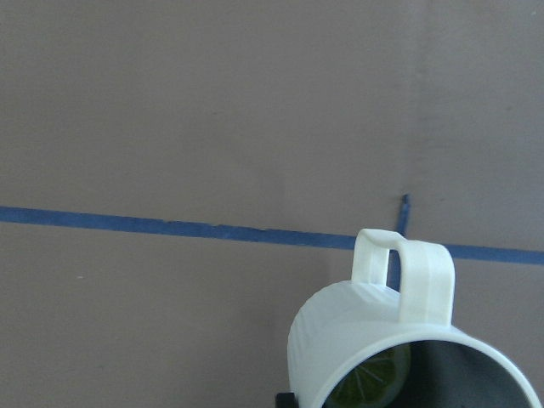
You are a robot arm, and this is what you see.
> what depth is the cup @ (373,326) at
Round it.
17 cm.
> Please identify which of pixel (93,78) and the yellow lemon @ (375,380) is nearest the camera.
The yellow lemon @ (375,380).
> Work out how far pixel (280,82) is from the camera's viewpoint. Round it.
28 cm.
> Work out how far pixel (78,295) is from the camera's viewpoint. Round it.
26 cm.
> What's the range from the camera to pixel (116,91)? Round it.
27 cm.
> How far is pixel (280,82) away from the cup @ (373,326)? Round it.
18 cm.
